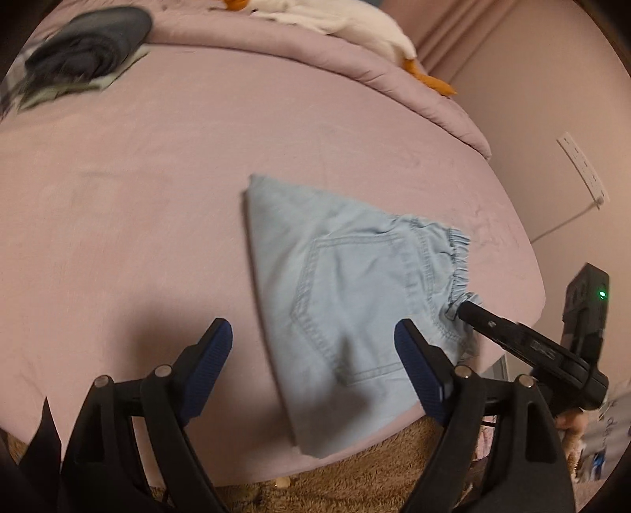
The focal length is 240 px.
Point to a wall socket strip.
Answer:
(583, 169)

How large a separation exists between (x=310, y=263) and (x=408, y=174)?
0.282 m

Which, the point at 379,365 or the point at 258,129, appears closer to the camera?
the point at 379,365

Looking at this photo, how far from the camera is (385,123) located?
429 millimetres

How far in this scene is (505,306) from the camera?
33.5 cm

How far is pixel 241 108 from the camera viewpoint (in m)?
0.267

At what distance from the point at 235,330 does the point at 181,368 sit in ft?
0.276

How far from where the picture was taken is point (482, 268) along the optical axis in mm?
340

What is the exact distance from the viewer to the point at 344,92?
16.85 inches

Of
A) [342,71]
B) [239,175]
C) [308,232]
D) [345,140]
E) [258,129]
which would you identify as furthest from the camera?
[342,71]

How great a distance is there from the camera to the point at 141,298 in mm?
132

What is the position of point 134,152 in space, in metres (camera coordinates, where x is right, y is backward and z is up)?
(-0.182, -0.174, 0.105)

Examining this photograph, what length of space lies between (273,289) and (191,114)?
24.1cm

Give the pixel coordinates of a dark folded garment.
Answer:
(86, 51)

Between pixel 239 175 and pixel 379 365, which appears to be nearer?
pixel 379 365

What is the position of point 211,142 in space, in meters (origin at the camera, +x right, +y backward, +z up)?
(-0.112, -0.220, 0.124)

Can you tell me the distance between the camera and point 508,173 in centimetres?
97.1

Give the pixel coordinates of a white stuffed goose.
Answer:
[347,19]

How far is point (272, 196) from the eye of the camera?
18.4 cm

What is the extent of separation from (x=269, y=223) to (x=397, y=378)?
14.6cm
